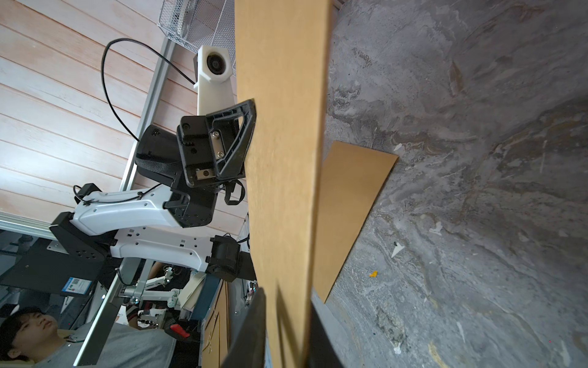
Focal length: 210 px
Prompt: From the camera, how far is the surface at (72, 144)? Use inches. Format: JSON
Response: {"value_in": 24.7}

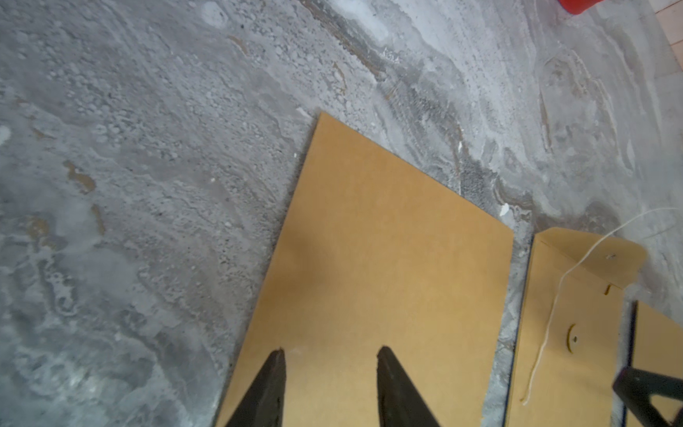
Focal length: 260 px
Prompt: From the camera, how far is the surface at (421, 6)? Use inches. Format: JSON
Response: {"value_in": 6.5}

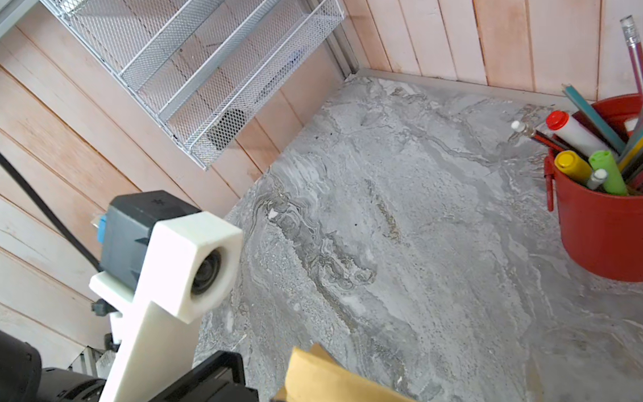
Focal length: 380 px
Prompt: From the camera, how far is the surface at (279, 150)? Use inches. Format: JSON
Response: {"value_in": 29.5}

